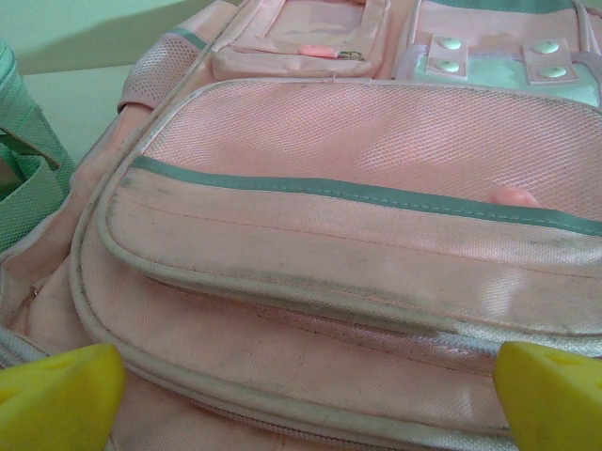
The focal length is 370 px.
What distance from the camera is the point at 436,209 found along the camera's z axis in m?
0.139

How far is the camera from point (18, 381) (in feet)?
0.239

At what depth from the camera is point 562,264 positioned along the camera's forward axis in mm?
119

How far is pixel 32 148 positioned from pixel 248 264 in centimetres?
12.8

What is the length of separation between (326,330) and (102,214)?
0.109 m

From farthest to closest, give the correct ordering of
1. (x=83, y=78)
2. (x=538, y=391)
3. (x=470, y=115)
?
(x=83, y=78), (x=470, y=115), (x=538, y=391)

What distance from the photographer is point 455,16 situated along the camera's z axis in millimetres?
275

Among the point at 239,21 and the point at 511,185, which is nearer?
the point at 511,185

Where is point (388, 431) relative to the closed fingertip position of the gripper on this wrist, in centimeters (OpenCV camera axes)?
(2.3, 2.3, 0.9)

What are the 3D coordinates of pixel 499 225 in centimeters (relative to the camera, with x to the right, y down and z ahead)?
(7.1, 0.0, 13.1)

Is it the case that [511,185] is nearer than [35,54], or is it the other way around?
[511,185]

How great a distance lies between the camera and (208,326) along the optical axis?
133 mm

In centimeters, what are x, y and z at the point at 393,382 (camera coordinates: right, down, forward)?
(2.8, 4.8, 11.2)

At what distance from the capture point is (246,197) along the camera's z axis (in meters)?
0.156

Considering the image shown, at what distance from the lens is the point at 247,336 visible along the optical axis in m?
0.129

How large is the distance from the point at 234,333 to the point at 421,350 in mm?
63

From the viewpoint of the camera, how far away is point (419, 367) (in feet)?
0.373

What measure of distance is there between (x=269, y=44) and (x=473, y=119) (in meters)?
0.161

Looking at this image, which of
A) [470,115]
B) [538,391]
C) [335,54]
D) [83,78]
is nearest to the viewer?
[538,391]

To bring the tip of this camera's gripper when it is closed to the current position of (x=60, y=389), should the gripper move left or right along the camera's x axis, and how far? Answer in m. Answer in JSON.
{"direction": "left", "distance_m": 0.049}

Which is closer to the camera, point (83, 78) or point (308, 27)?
point (308, 27)

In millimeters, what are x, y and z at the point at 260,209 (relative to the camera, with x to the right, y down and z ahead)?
(-17, -6, 150)

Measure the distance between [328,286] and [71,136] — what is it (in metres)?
0.266

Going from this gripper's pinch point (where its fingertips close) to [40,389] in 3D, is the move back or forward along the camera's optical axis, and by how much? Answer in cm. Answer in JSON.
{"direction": "back", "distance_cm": 2.4}

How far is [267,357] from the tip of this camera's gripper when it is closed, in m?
0.033

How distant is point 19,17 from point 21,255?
331mm

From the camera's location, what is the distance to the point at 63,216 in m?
0.176
